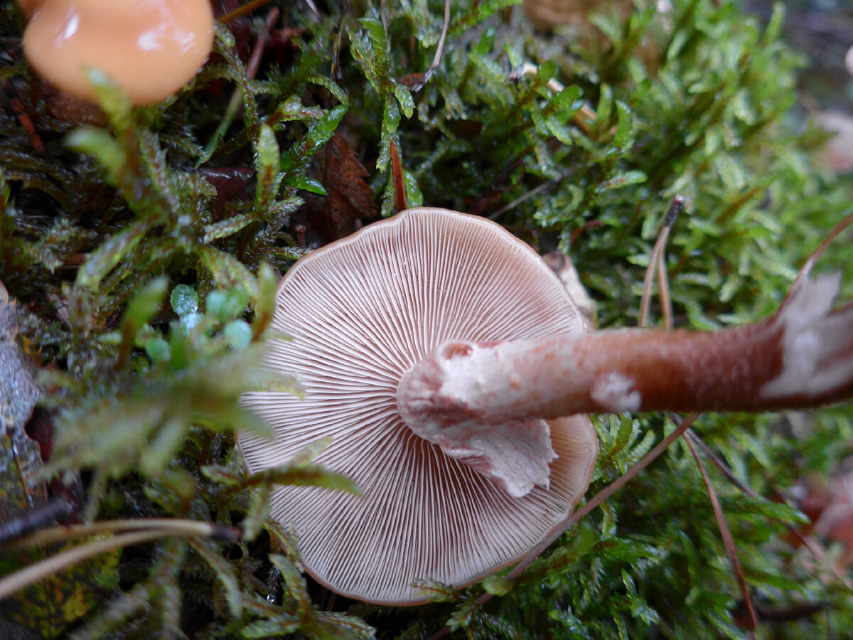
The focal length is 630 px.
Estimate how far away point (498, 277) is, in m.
0.07
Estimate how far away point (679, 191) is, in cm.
9.8
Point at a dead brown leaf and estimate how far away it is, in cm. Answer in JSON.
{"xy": [344, 190], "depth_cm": 8.2}
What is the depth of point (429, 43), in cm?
8.3
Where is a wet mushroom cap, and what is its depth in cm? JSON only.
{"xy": [364, 423], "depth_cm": 7.4}
